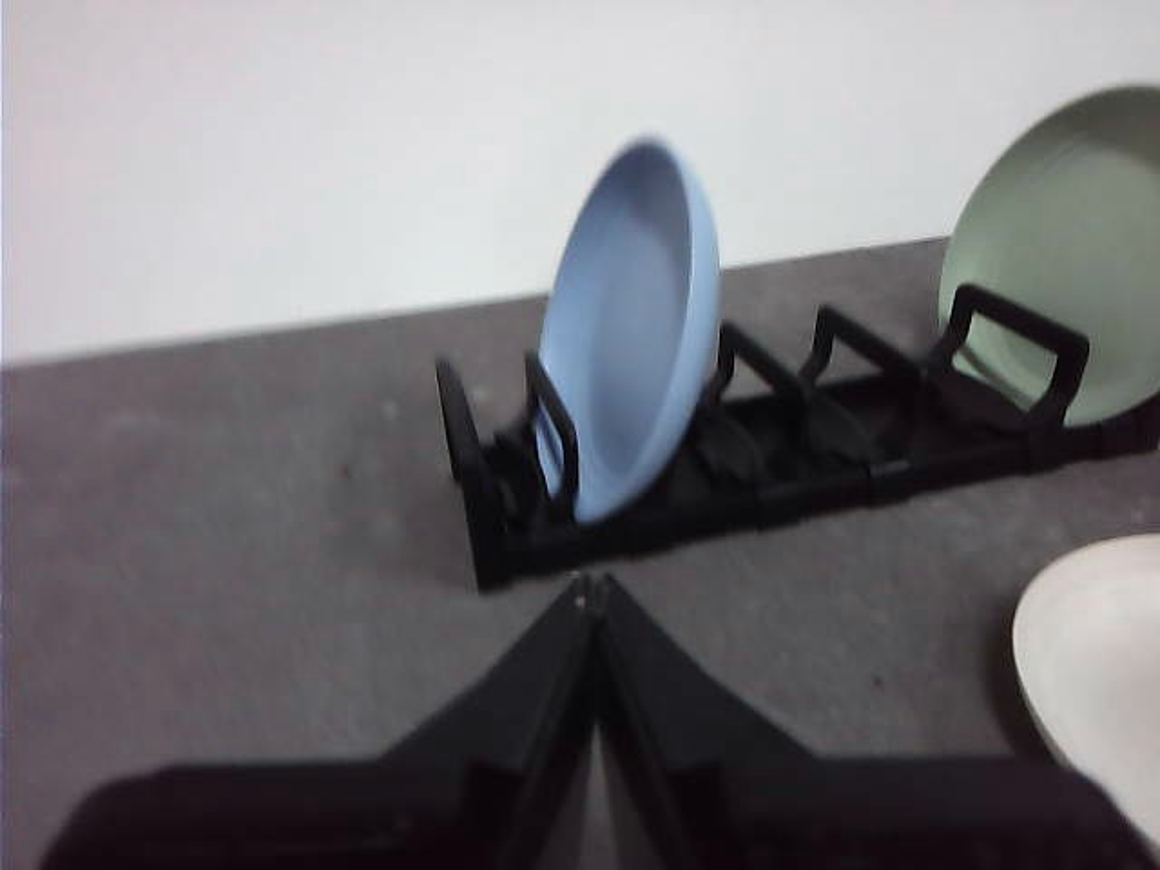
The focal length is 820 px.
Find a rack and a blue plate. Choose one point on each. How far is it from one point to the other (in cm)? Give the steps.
Rack: at (863, 435), depth: about 47.3 cm
Blue plate: at (629, 321), depth: about 45.0 cm
Gap across the image: about 14.9 cm
Depth gap = 47.3 - 45.0 = 2.3 cm
Total distance = sqrt(gap across the image^2 + depth gap^2) = sqrt(14.9^2 + 2.3^2) = 15.1 cm
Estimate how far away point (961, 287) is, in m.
0.53
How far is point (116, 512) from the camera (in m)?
0.49
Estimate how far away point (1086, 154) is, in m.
0.50
